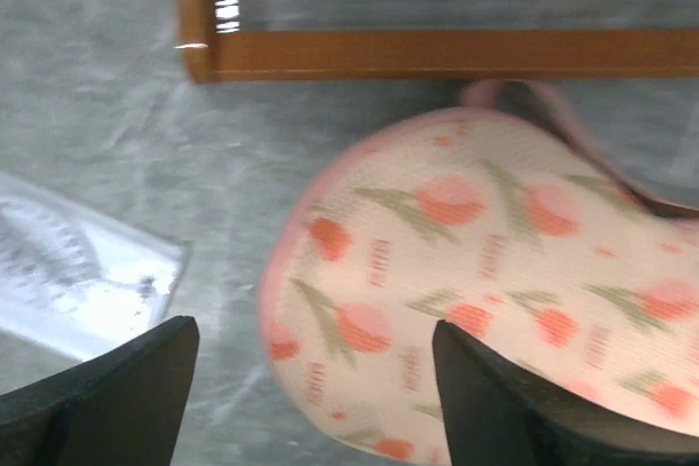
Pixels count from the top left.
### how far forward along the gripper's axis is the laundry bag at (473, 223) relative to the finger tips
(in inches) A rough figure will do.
3in.

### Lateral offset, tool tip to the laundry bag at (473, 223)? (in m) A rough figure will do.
Right: 0.07m.

